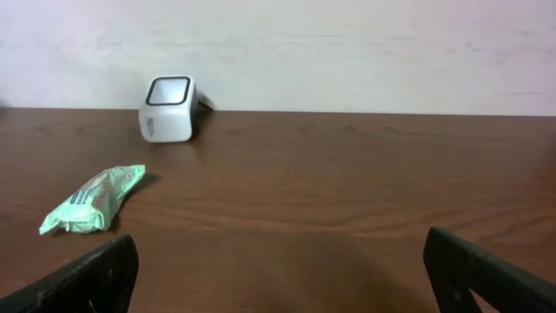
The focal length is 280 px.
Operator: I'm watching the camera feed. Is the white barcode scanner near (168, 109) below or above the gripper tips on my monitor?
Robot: above
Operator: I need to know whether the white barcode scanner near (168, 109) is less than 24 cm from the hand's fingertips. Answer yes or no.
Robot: no
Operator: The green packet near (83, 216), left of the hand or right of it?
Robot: left
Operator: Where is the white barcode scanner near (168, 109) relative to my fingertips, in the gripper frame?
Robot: 18.1 cm to the left / 5.3 cm down / 38.6 cm forward
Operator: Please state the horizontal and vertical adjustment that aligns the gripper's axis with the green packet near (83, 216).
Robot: 20.9 cm to the left / 11.4 cm down
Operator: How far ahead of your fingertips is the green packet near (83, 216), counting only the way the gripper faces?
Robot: 17.5 cm
